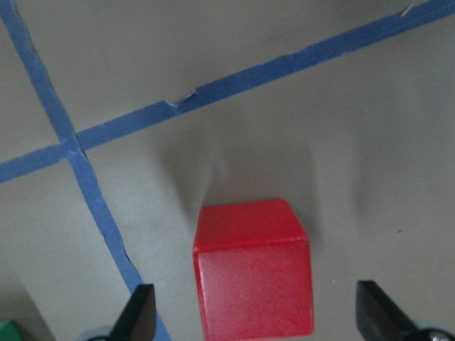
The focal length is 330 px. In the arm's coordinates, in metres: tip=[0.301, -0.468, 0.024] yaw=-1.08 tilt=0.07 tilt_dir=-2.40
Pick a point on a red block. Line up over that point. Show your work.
Red block: pixel (252, 248)
Where the gripper would land: (253, 289)
Error right in the image ~ -0.002 m
Error up in the image ~ 0.030 m
Image right, in the arm's axes = (cos(yaw), sin(yaw)) = (cos(-1.08), sin(-1.08)) = (0.471, -0.882)
Image up, in the arm's axes = (-sin(yaw), cos(yaw)) = (0.882, 0.471)
Move = error right * image right + error up * image up = -0.002 * (0.471, -0.882) + 0.030 * (0.882, 0.471) = (0.026, 0.016) m
Target = tip + move = (0.301, -0.468) + (0.026, 0.016) = (0.327, -0.452) m
Distance to move = sqrt(0.026**2 + 0.016**2) = 0.031 m
Lined up already (within 0.02 m)? 0.031 >= 0.02, so no
